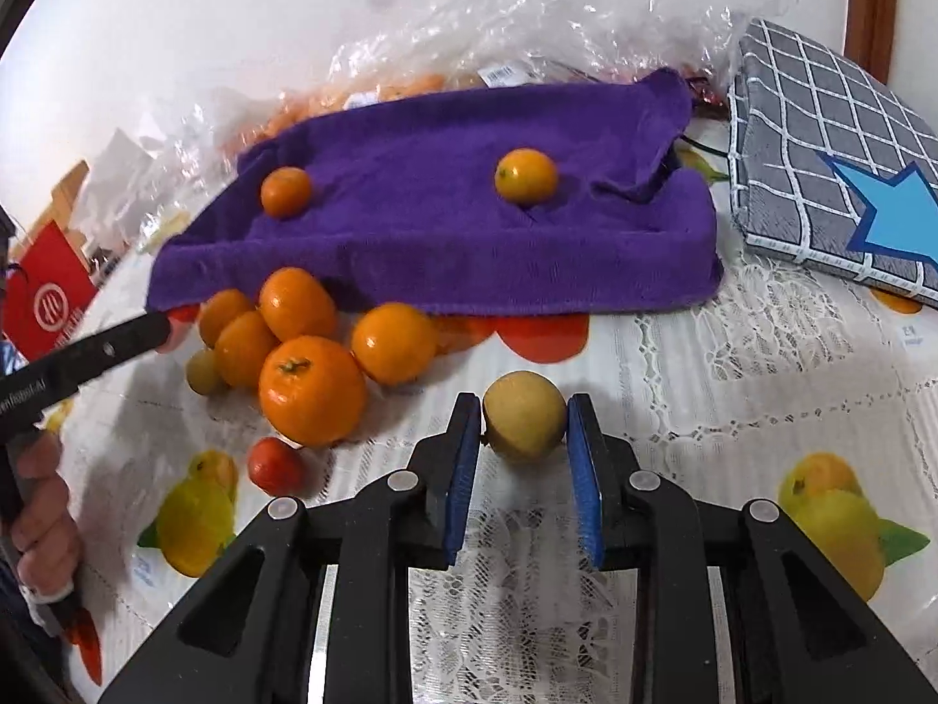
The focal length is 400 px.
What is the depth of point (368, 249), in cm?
16.3
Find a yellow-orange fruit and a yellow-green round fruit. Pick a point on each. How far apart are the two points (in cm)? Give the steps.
Yellow-orange fruit: pixel (526, 176), depth ≈ 20.3 cm
Yellow-green round fruit: pixel (524, 422), depth ≈ 10.8 cm
Difference in the image plane ≈ 10.0 cm
Depth difference = 20.3 − 10.8 = 9.5 cm
Straight-line distance = √(difference in the image plane² + depth difference²) = √(10.0² + 9.5²) = 13.8 cm
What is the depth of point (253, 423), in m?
0.145
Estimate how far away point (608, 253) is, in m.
0.148
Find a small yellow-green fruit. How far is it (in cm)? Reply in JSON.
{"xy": [206, 372], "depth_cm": 14.7}
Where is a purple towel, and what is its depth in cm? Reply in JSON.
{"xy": [451, 207], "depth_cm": 23.1}
